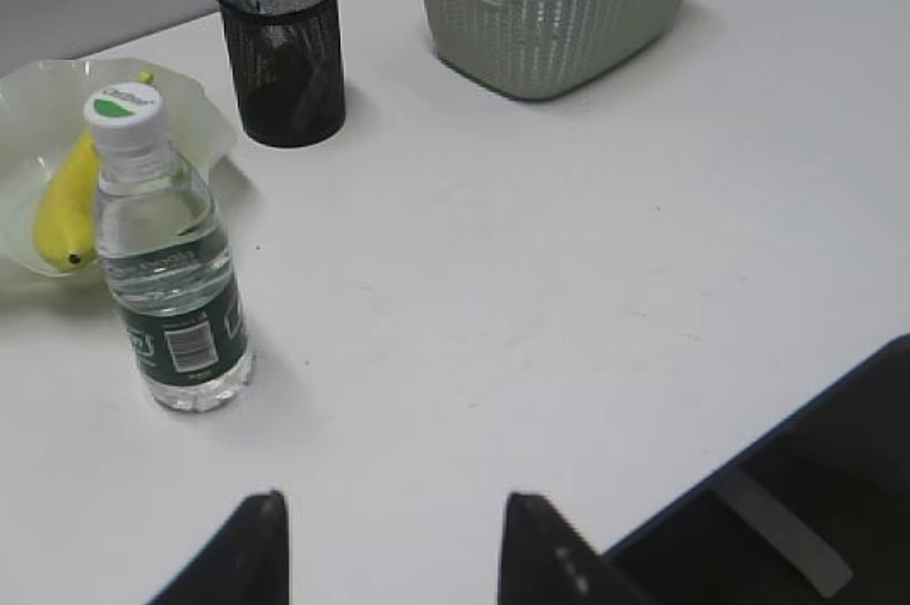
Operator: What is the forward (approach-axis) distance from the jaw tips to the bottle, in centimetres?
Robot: 24.2
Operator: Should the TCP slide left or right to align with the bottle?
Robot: left
